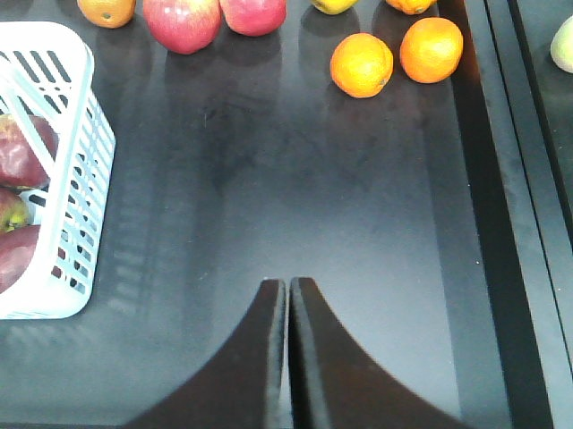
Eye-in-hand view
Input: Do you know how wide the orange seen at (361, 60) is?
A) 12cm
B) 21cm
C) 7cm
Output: C
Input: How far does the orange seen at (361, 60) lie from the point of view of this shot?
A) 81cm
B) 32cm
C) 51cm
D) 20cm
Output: C
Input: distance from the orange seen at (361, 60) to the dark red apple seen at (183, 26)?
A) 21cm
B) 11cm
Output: A
